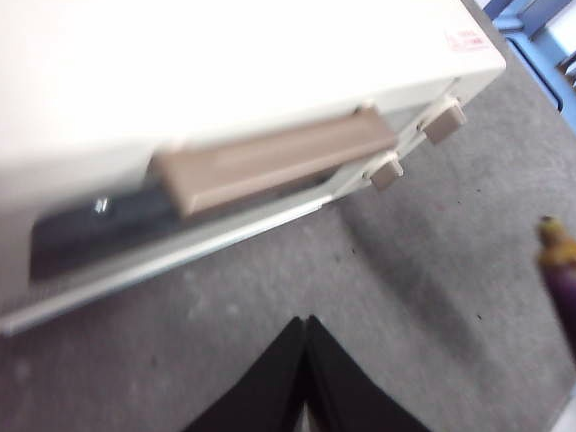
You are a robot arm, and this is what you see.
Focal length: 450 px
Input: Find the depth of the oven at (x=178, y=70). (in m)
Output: The depth is 0.184 m.
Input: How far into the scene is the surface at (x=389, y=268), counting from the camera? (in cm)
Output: Maybe 46.8 cm.
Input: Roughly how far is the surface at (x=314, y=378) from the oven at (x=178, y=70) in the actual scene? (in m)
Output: Around 0.137 m.
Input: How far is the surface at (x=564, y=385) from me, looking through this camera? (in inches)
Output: The camera is 19.7 in from the surface at (x=564, y=385).
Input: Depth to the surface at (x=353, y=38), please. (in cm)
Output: It's 24.9 cm away.
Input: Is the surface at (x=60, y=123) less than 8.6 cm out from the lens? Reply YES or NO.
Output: NO
